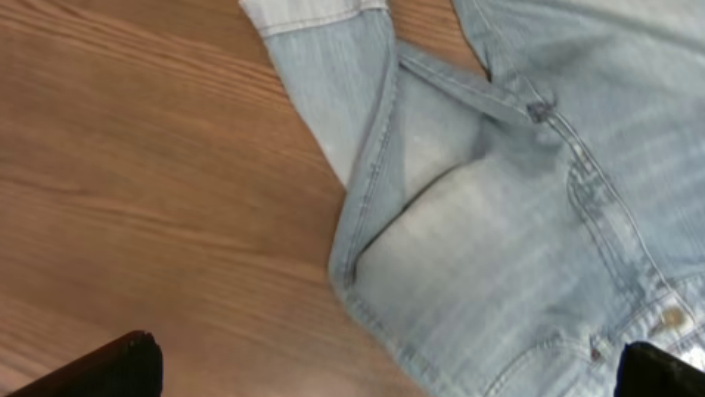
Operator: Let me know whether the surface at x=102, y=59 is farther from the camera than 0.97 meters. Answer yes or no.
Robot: no
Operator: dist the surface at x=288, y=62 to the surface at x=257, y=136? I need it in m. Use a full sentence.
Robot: The 3D distance between the surface at x=288, y=62 and the surface at x=257, y=136 comes to 0.073 meters.
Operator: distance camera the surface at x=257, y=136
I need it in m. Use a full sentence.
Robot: Along the camera's viewing axis, the surface at x=257, y=136 is 0.452 meters out.
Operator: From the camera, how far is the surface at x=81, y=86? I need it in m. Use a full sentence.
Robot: From where the picture was taken, the surface at x=81, y=86 is about 0.480 meters away.
